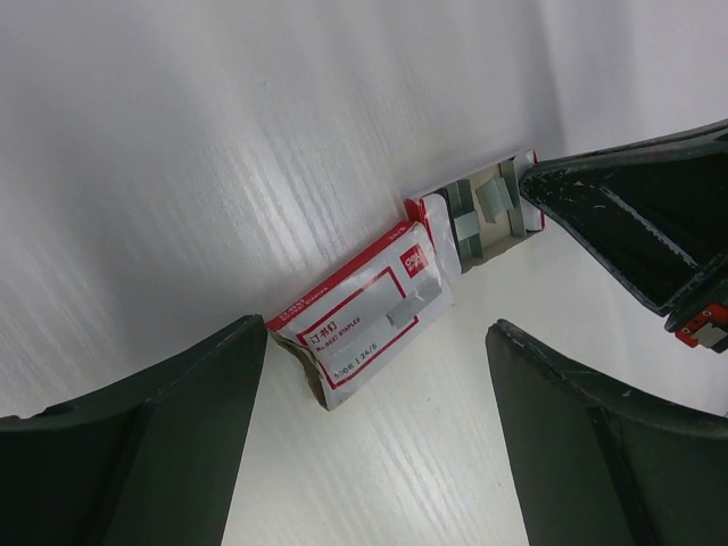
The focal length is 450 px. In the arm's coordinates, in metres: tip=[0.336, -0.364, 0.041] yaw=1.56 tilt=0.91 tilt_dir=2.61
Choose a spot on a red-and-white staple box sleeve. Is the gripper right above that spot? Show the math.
Red-and-white staple box sleeve: at (370, 313)
Going straight down, the gripper lands at: (354, 323)
Offset right in the image ≈ 0.007 m
Offset up in the image ≈ 0.004 m
Image right, in the arm's axes = (cos(yaw), sin(yaw)) = (cos(1.56), sin(1.56)) = (0.011, 1.000)
Image up, in the arm's axes = (-sin(yaw), cos(yaw)) = (-1.000, 0.011)
Move = offset right * image right + offset up * image up = 0.007 * (0.011, 1.000) + 0.004 * (-1.000, 0.011) = (-0.004, 0.007) m
Goal = tip + move = (0.336, -0.364) + (-0.004, 0.007) = (0.332, -0.357) m
Length of the move = sqrt((-0.004)^2 + 0.007^2) = 0.008 m
Lined up (within 0.02 m)? 0.008 < 0.02, so yes
